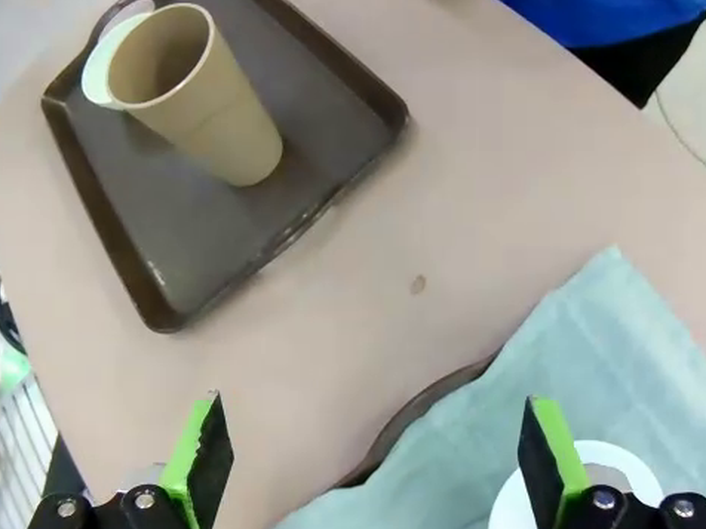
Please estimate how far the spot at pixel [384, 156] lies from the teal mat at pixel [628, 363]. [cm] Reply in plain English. The segment joining the spot at pixel [384, 156] and the teal mat at pixel [628, 363] has a length of 25.3cm.
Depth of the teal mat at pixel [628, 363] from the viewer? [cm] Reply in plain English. The teal mat at pixel [628, 363] lies at roughly 33.2cm from the camera.
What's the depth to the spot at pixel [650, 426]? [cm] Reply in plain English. The spot at pixel [650, 426] sits 32.2cm from the camera.
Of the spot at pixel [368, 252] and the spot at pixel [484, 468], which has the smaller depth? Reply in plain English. From the camera's viewpoint, the closer of the spot at pixel [368, 252] and the spot at pixel [484, 468] is the spot at pixel [484, 468].
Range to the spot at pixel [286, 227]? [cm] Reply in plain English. The camera depth at the spot at pixel [286, 227] is 44.7cm.
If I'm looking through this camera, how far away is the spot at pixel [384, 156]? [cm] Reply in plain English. From where the picture was taken, the spot at pixel [384, 156] is about 44.4cm away.
